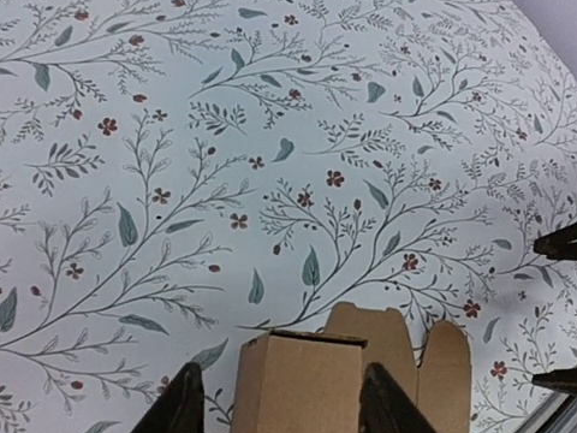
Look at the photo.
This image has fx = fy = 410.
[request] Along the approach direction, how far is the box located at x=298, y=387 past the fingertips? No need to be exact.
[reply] Approx. 5 cm
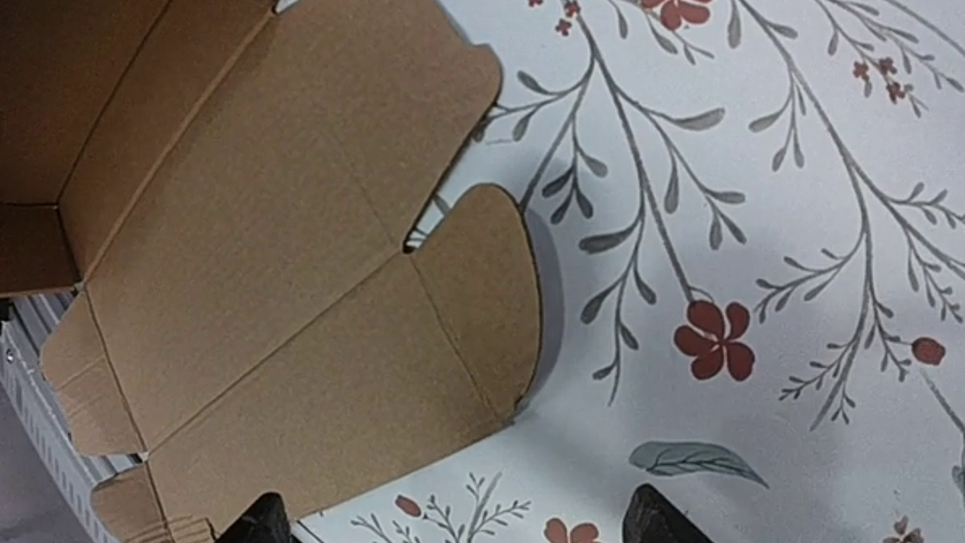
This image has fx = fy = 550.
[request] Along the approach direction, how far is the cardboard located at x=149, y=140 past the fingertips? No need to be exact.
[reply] Approx. 13 cm
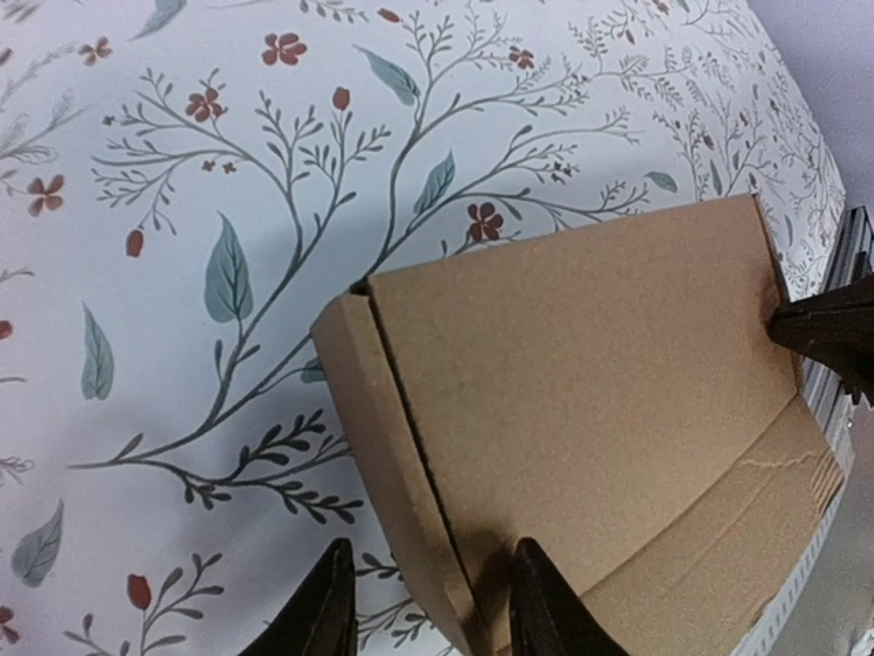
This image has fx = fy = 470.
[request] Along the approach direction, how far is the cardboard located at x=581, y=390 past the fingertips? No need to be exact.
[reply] Approx. 3 cm
